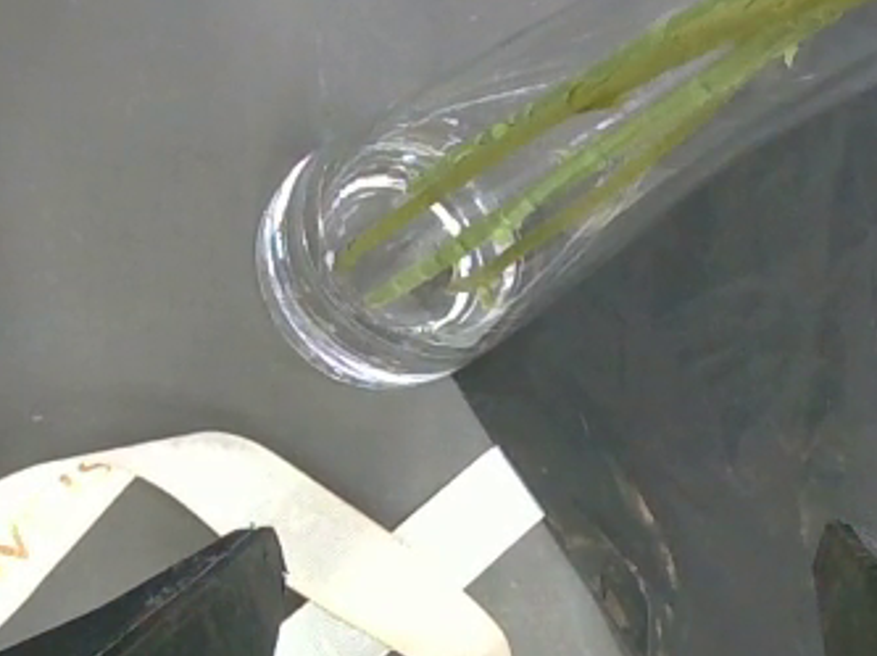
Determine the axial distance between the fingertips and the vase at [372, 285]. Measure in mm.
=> 115 millimetres
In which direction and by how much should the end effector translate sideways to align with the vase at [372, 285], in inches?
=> Left by 1.8 inches
